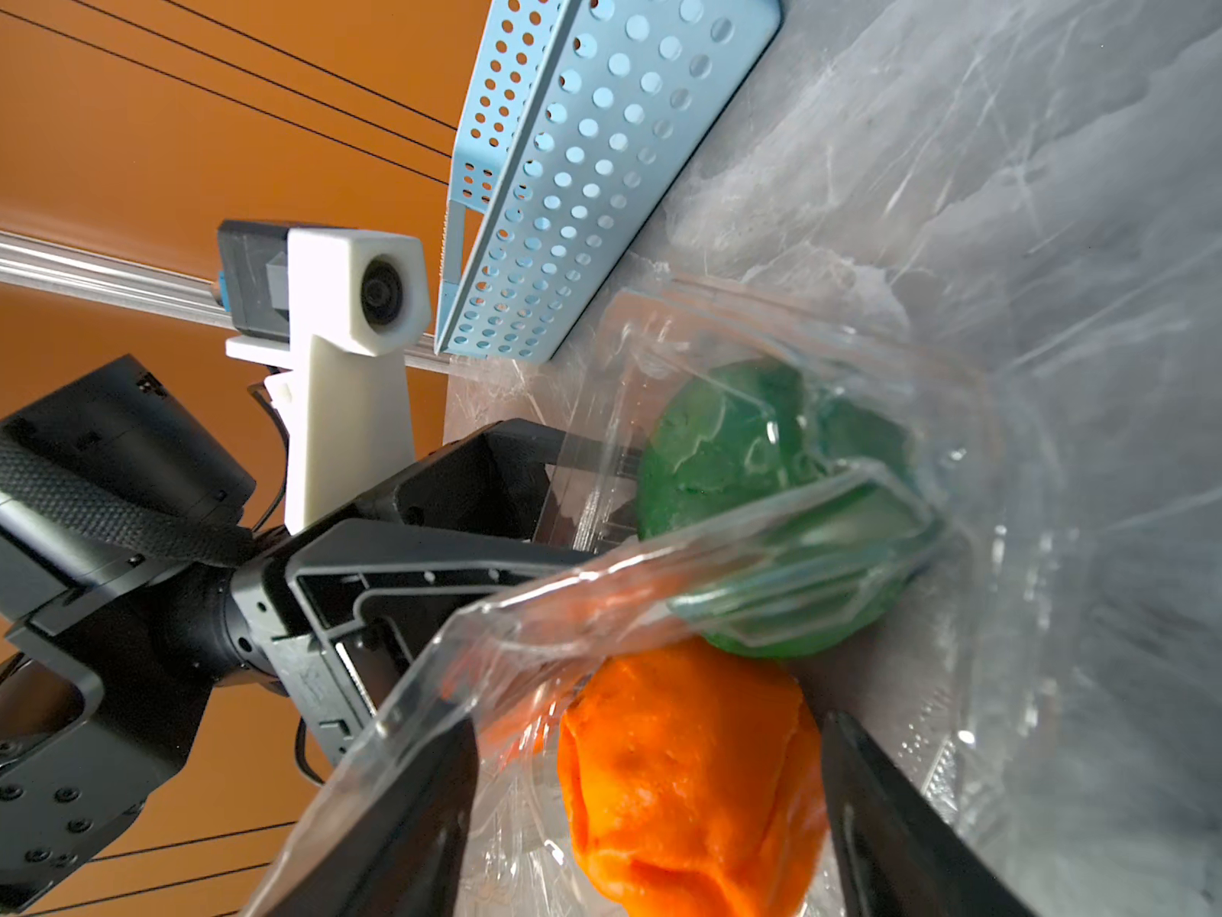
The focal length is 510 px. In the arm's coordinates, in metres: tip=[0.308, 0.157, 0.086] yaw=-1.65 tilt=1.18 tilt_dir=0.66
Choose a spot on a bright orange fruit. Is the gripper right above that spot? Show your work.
Bright orange fruit: pixel (686, 785)
Spot straight below the gripper: (806, 722)
Error right in the picture ~ -0.008 m
Error up in the picture ~ -0.011 m
Picture right, in the arm's axes = (cos(yaw), sin(yaw)) = (cos(-1.65), sin(-1.65)) = (-0.079, -0.997)
Picture up, in the arm's axes = (-sin(yaw), cos(yaw)) = (0.997, -0.079)
Move = error right * picture right + error up * picture up = -0.008 * (-0.079, -0.997) + (-0.011) * (0.997, -0.079) = (-0.010, 0.009) m
Goal = tip + move = (0.308, 0.157) + (-0.010, 0.009) = (0.298, 0.166) m
Distance to move = sqrt((-0.010)**2 + 0.009**2) = 0.013 m
Lined up (within 0.02 m)? 0.013 < 0.02, so yes
